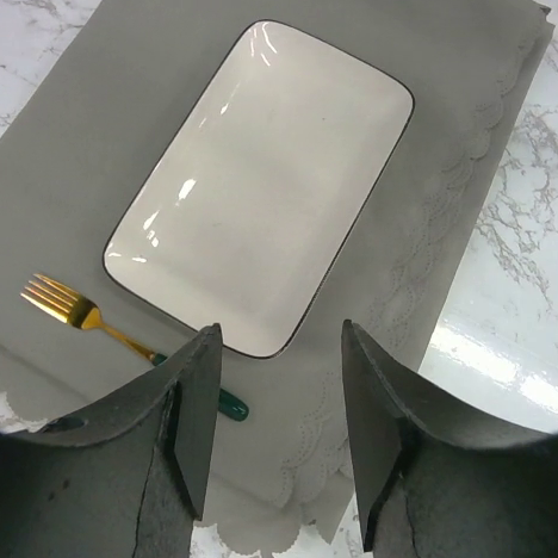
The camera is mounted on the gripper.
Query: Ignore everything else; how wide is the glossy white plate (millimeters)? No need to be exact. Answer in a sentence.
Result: It measures about 153 millimeters.
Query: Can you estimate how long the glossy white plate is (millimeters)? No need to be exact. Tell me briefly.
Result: Roughly 250 millimeters.
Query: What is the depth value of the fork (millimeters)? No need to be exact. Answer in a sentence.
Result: I'd estimate 360 millimeters.
